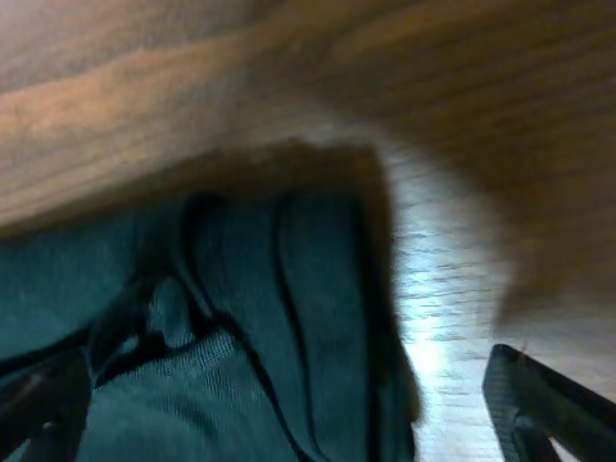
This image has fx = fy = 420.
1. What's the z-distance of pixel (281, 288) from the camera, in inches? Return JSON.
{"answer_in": 4.5}
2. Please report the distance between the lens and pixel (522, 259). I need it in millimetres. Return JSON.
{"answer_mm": 99}
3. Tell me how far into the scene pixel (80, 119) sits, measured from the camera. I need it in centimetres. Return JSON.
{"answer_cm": 12.0}
